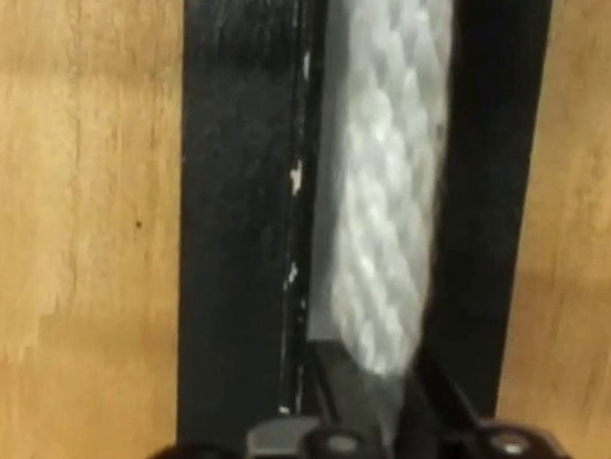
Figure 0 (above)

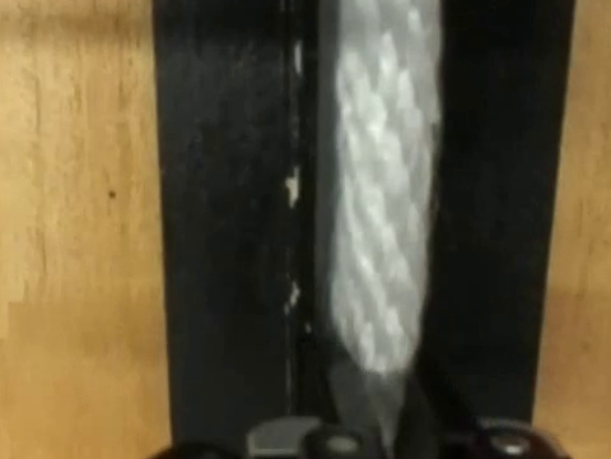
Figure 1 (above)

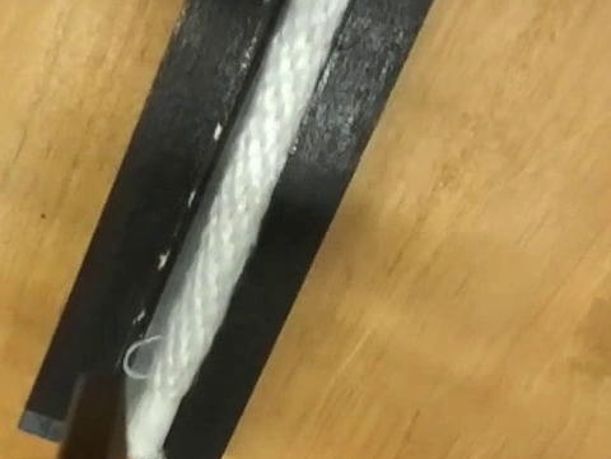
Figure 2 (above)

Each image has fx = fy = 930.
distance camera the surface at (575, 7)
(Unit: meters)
0.348 metres
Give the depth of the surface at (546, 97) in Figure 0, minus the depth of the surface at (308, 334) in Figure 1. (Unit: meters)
0.069 metres
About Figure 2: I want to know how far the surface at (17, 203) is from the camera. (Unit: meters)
0.342 metres
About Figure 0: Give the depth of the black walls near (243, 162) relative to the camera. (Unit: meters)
0.187 metres
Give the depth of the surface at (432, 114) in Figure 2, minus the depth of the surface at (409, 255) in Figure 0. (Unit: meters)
0.192 metres
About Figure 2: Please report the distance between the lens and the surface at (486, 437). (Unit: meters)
0.379 metres
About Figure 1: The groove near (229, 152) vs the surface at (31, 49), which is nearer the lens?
the groove near (229, 152)
